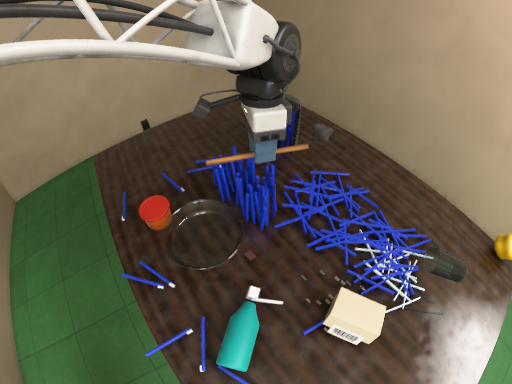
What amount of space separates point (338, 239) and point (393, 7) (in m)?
1.71

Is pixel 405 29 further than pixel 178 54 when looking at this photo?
Yes

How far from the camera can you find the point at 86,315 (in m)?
1.10

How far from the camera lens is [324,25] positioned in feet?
5.64

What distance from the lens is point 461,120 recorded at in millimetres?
1186

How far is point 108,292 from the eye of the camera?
1221mm

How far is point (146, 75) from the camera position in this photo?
2093mm

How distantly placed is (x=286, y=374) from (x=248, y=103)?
1.752ft

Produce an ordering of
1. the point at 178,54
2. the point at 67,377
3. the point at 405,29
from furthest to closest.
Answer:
the point at 405,29
the point at 67,377
the point at 178,54

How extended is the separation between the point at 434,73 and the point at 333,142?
3.672 ft

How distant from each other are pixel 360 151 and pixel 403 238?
426 mm

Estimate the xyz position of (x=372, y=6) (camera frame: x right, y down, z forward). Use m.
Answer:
(0.875, -1.393, 1.278)

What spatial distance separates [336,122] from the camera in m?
2.22

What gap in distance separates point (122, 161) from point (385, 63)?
187.6 centimetres

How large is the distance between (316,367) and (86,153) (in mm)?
2729

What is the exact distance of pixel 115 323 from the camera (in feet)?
3.58

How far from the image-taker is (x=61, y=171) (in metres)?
2.02

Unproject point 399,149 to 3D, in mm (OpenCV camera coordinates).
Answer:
(1211, -359, 1762)

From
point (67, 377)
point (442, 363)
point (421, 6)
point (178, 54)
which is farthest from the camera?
point (421, 6)

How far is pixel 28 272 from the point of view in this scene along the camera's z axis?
122.9 cm

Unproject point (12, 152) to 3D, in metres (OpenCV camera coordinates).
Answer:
(-2.437, -0.395, 1.499)

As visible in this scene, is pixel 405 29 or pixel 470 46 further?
pixel 405 29

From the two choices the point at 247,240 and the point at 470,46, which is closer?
the point at 247,240
